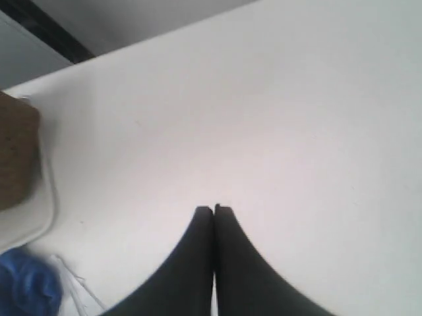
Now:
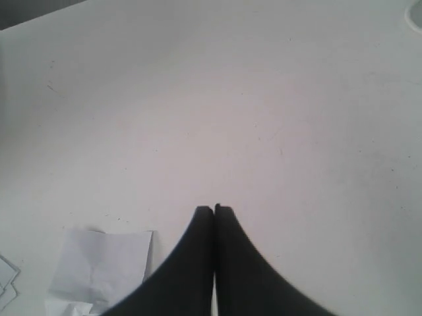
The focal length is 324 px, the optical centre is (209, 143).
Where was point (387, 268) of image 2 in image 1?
out of view
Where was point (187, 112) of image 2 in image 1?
[276, 162]
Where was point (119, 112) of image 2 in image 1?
[204, 155]
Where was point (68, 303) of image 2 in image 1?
out of view
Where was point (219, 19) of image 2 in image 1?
[318, 51]
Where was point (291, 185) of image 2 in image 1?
[397, 268]
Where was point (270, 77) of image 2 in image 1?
[378, 129]
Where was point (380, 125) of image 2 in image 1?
out of view
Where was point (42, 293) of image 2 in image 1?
out of view
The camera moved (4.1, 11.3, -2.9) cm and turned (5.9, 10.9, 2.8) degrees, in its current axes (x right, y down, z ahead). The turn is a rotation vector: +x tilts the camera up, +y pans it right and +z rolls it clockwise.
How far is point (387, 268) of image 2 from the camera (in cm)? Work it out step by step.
In image 1: out of view, so can't triangulate
Depth: about 34.8 cm
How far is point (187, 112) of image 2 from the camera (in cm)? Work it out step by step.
In image 1: (276, 162)
Lens distortion: small
With the camera's turn undone = (276, 162) rotated by (-5.9, -10.9, -2.8) degrees = (215, 193)
Disparity in y = 193 - 112 = 81 px
Pixels from centre = 193 - 143 = 50 px
Depth = (focal length * move down - pixels from centre * move ahead) / disparity = (324 * 11.3 - 50 * (-2.9)) / 81 = (3661.2 - (-145)) / 81 = 3806.2 / 81 = 47.0 cm
